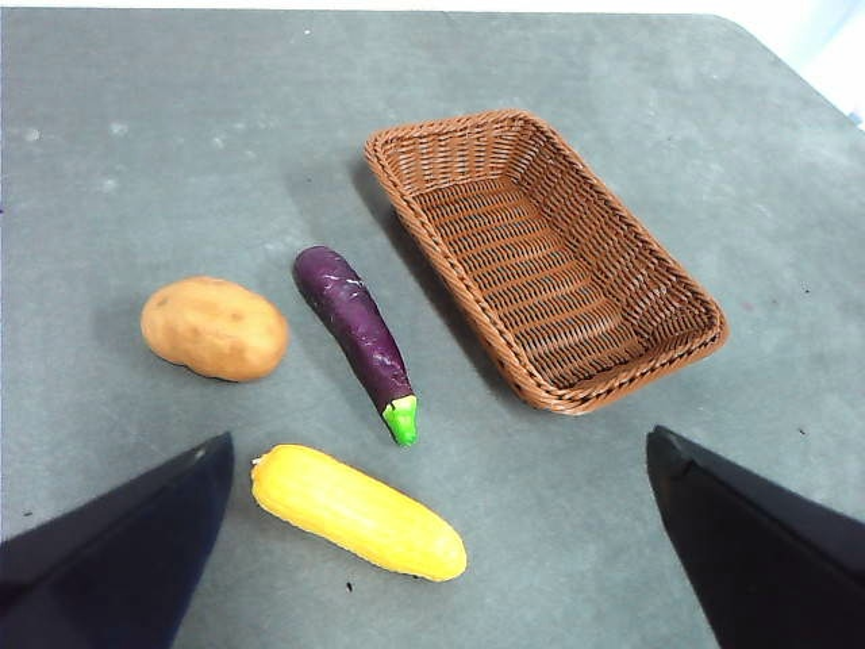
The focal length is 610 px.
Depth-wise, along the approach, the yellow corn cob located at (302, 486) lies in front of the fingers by 17.6 centimetres.
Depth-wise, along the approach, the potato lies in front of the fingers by 24.1 centimetres.
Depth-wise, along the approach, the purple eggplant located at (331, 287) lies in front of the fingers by 31.0 centimetres.
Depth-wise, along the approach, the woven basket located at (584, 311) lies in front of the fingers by 38.6 centimetres.
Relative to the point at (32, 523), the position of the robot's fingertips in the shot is higher.
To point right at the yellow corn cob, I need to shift 7.9 centimetres left and 13.3 centimetres down.
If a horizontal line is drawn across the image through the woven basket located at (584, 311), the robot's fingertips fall below it.
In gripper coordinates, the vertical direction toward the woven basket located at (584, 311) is down.
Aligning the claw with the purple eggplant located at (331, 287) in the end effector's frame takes 8.0 centimetres left and 5.7 centimetres down.
